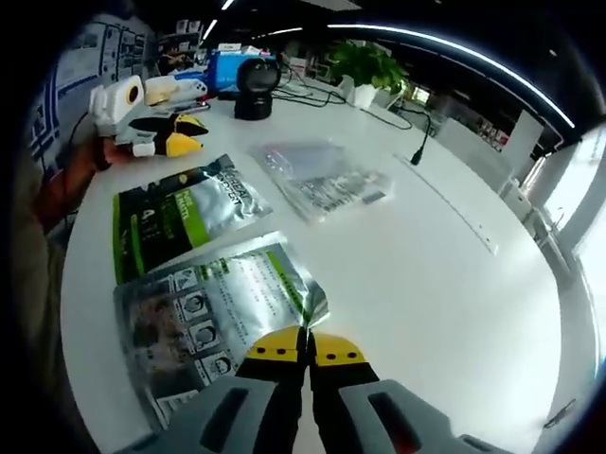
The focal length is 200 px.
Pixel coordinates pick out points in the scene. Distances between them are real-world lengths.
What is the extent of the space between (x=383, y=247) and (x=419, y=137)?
68.8 cm

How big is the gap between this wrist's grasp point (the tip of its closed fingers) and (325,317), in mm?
8

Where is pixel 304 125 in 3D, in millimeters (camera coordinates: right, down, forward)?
(-21, -228, 379)

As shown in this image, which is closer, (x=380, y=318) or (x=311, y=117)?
(x=380, y=318)

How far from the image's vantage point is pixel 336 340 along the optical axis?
90 mm

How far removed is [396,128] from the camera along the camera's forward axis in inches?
24.09

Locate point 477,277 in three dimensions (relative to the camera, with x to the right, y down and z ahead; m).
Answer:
(0.221, 0.060, 0.201)

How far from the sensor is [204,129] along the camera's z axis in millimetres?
232

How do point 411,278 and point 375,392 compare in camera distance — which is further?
point 411,278

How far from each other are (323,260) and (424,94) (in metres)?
5.53

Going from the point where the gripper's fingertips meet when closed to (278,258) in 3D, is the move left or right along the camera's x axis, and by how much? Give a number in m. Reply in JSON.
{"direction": "left", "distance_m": 0.039}

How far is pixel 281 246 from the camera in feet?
0.54

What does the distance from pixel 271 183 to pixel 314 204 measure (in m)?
0.06

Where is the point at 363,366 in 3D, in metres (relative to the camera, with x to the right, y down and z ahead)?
(0.020, 0.055, 0.068)

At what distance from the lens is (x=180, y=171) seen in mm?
199

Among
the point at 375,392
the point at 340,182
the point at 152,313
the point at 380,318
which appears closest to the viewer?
the point at 375,392

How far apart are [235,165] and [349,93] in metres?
0.75

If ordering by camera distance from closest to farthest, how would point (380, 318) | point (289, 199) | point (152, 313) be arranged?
point (152, 313)
point (380, 318)
point (289, 199)

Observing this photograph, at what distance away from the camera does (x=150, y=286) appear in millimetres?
107

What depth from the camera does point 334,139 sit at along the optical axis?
35.8 centimetres

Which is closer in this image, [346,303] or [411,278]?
[346,303]

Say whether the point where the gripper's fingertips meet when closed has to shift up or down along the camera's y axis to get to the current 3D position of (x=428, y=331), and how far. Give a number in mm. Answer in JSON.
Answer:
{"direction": "down", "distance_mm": 30}

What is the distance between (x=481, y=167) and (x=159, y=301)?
3.645 feet

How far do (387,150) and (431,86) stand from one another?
5225 mm

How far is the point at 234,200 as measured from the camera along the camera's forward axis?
18.1 centimetres

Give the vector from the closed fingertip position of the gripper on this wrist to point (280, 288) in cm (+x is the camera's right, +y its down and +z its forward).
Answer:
(-3.5, -1.6, 1.2)

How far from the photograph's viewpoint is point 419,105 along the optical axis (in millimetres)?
3701
